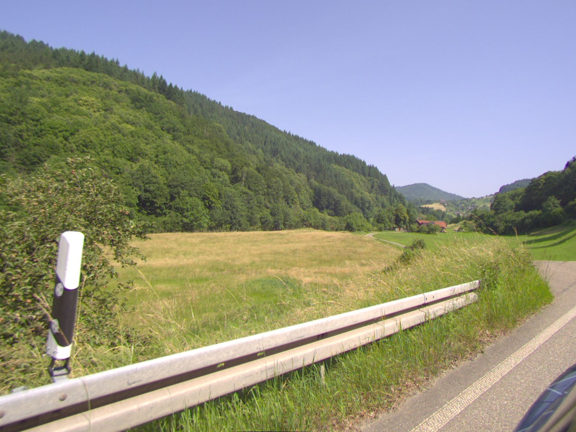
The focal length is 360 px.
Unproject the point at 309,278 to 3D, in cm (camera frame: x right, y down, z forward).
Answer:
(275, 775, 4605)

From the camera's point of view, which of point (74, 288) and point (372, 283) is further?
point (372, 283)

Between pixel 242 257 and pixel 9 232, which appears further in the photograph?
pixel 242 257

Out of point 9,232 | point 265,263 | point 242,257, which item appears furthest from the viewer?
point 242,257

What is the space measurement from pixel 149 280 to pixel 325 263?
33.6m

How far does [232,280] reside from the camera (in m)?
42.3

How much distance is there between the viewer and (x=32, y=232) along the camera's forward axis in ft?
14.8

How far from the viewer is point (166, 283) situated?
38501 millimetres

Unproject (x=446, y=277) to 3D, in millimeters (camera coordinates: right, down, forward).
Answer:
(3565, 1325, 8278)

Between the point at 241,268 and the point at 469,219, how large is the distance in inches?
1781

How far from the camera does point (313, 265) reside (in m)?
60.7

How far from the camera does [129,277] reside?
39.1 meters

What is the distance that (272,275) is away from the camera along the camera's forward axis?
4690 centimetres

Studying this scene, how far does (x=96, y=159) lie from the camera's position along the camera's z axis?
17.7ft

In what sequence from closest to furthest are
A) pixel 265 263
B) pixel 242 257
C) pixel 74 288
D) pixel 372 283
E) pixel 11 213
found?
pixel 11 213, pixel 74 288, pixel 372 283, pixel 265 263, pixel 242 257

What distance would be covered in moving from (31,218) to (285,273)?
44.9 m

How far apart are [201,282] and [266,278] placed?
29.0ft

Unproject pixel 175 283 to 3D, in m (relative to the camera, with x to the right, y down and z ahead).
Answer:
(-12.42, 7.21, 39.11)

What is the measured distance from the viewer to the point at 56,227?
4.89 metres

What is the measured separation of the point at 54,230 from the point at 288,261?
55239mm

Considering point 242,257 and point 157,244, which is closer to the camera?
point 242,257

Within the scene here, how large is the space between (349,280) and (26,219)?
43.6 metres

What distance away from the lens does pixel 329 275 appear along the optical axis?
4875 centimetres
